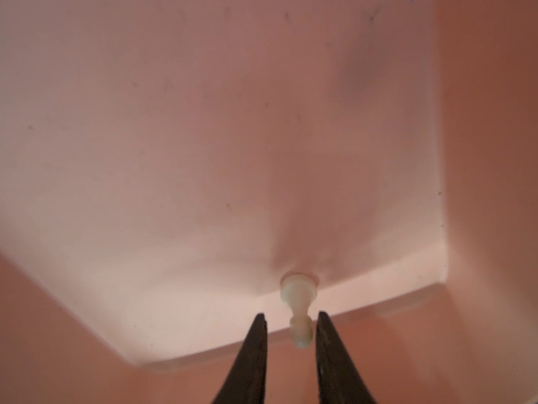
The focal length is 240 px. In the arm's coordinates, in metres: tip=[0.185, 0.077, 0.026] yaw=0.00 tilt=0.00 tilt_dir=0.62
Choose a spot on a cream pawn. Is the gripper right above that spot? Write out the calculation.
Cream pawn: pixel (298, 295)
Spot straight below the gripper: (286, 326)
Error right in the picture ≈ 0.005 m
Error up in the picture ≈ 0.007 m
Picture right, in the arm's axes = (cos(yaw), sin(yaw)) = (cos(0.00), sin(0.00)) = (1.000, 0.000)
Picture up, in the arm's axes = (-sin(yaw), cos(yaw)) = (0.000, 1.000)
Move = error right * picture right + error up * picture up = 0.005 * (1.000, 0.000) + 0.007 * (0.000, 1.000) = (0.005, 0.007) m
Target = tip + move = (0.185, 0.077) + (0.005, 0.007) = (0.190, 0.084) m
Length of the move = sqrt(0.005^2 + 0.007^2) = 0.009 m
Lined up (within 0.02 m)? 0.009 < 0.02, so yes
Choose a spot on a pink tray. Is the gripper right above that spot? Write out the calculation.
Pink tray: pixel (181, 125)
Spot straight below the gripper: (286, 326)
Error right in the picture ≈ -0.032 m
Error up in the picture ≈ 0.071 m
Picture right, in the arm's axes = (cos(yaw), sin(yaw)) = (cos(0.00), sin(0.00)) = (1.000, 0.000)
Picture up, in the arm's axes = (-sin(yaw), cos(yaw)) = (0.000, 1.000)
Move = error right * picture right + error up * picture up = -0.032 * (1.000, 0.000) + 0.071 * (0.000, 1.000) = (-0.032, 0.071) m
Target = tip + move = (0.185, 0.077) + (-0.032, 0.071) = (0.153, 0.148) m
Length of the move = sqrt((-0.032)^2 + 0.071^2) = 0.078 m
Lined up (within 0.02 m)? 0.078 >= 0.02, so no
